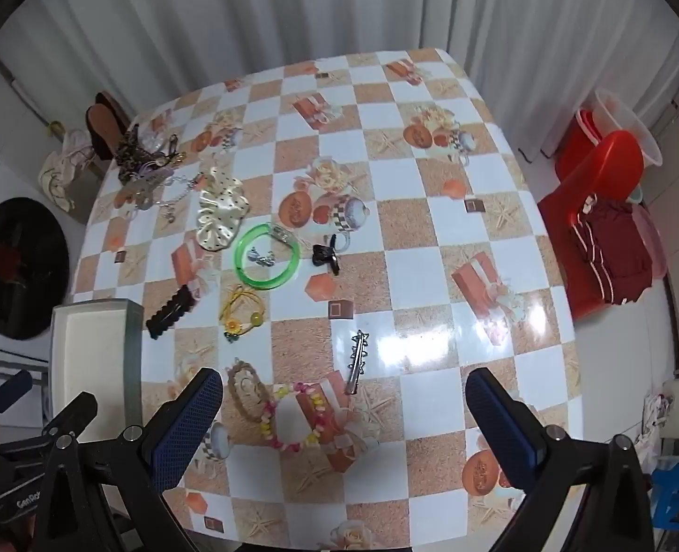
How far from the camera would you say the silver star hair clip @ (358, 361) is?
Answer:
275 mm
Need depth of the surface at (293, 353) from the camera.
Answer:
283 mm
How far does the table @ (444, 260) lie from the point of view of this shot?
Answer:
301 mm
distance camera the cream dotted scrunchie @ (220, 213)
Answer:
311 mm
For this image, is the black snap clip @ (170, 314) less than 200 mm away from the camera? Return a boolean.
Answer:
false
Of the surface at (576, 202) and the surface at (224, 164), which lies nearer to the camera?
Answer:
the surface at (224, 164)
For the log: distance between the surface at (301, 482) and the cream dotted scrunchie @ (220, 213)?
Answer:
308 mm
Find the depth of the surface at (456, 343).
Answer:
271 mm
